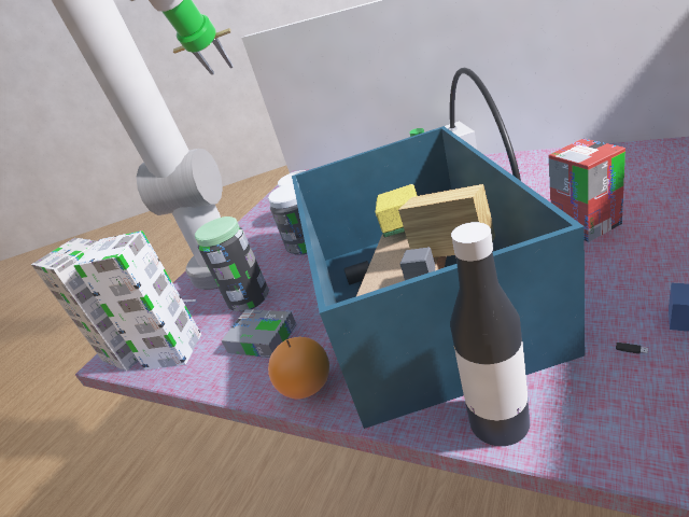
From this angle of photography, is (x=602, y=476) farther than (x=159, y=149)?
No

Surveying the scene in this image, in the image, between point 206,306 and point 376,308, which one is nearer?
point 376,308

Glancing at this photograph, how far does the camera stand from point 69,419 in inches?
74.88

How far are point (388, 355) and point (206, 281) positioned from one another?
0.486 meters

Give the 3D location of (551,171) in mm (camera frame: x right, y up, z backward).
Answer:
(306, 128, -700)

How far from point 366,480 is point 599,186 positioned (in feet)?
3.391

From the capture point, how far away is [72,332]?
2.478 meters

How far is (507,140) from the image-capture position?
2.406ft

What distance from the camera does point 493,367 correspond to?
16.15 inches

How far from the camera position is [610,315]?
1.869 ft

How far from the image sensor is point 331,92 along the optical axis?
3.647ft

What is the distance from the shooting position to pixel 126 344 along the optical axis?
0.731 meters

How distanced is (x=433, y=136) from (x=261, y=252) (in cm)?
40.3

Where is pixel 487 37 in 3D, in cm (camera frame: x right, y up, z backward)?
(27.4, 42.5, -91.2)

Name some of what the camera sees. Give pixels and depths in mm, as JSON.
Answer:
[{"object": "block", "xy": [443, 217], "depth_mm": 557}, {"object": "box", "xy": [589, 184], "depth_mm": 647}, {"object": "cylinder", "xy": [356, 271], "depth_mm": 746}]

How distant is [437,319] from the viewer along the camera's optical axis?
0.469 meters

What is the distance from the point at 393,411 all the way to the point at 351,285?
0.271 meters

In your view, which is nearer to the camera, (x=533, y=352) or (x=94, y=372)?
(x=533, y=352)
